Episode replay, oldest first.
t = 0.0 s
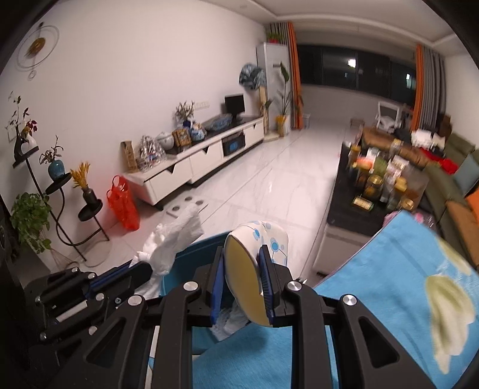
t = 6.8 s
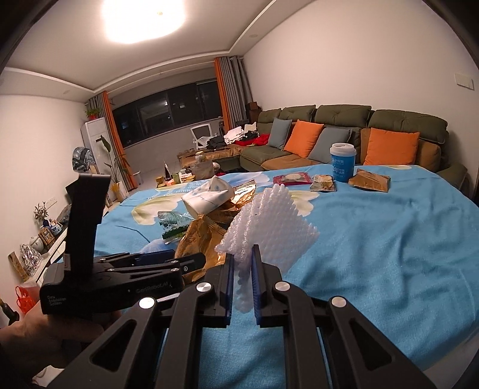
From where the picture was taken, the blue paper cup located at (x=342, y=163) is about 0.34 meters away.
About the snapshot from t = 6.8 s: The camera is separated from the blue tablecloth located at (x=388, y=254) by 0.16 meters.
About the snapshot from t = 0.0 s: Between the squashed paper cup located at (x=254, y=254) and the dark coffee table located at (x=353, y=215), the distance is 0.86 meters.
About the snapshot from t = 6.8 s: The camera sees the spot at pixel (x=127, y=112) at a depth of 3.73 meters.
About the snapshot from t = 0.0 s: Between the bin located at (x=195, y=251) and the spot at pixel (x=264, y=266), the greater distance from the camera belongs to the bin located at (x=195, y=251).
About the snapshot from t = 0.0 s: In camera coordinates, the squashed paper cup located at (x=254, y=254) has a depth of 0.11 meters.
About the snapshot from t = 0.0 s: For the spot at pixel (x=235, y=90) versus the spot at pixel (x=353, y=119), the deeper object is the spot at pixel (x=353, y=119).
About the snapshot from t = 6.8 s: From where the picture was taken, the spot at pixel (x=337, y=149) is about 0.34 meters away.
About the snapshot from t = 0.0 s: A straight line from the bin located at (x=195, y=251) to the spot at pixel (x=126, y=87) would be 1.86 meters long.
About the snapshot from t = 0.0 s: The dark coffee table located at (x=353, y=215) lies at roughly 0.77 meters from the camera.
